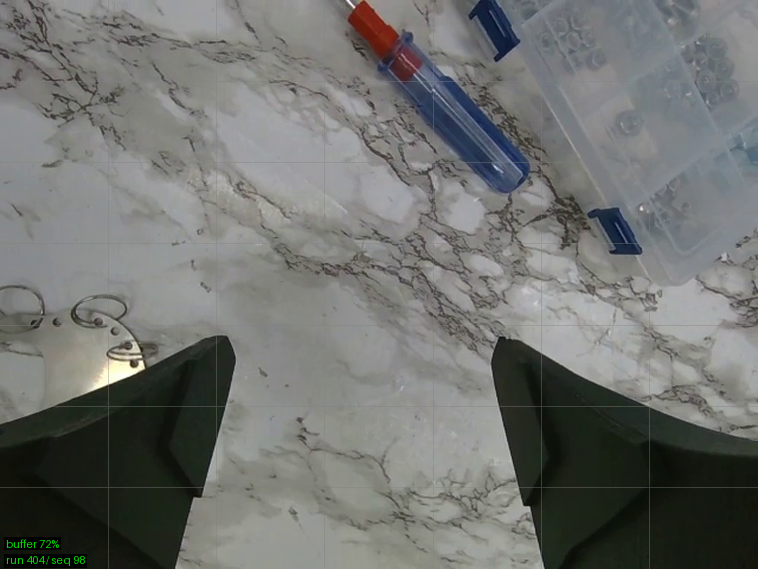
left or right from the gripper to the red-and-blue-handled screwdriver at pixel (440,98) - Right
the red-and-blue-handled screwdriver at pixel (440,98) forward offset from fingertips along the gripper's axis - 14.2 cm
